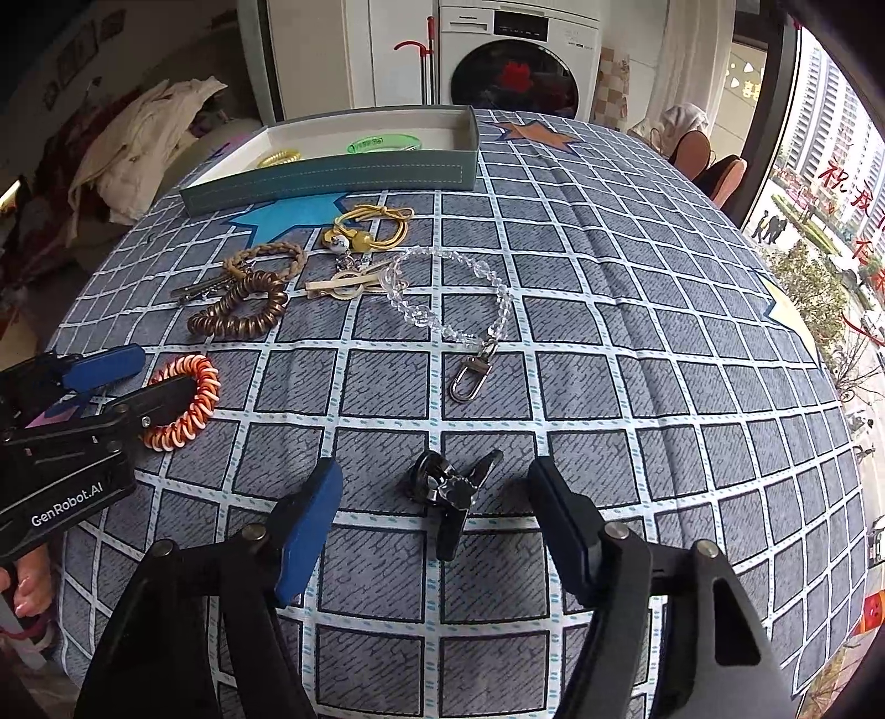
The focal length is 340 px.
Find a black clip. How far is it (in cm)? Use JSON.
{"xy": [452, 489], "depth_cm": 10.5}
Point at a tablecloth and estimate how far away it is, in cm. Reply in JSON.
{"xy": [635, 308], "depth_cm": 17.0}
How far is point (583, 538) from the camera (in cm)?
7.1
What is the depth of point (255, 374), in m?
0.149
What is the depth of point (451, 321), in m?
0.163
